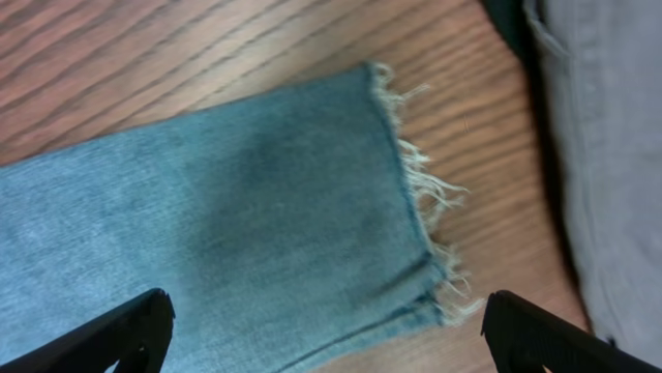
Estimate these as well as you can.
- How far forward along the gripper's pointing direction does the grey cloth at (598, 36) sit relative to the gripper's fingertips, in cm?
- 7.8 centimetres
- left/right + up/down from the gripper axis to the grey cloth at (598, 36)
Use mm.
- right by 110 millimetres; up by 70 millimetres
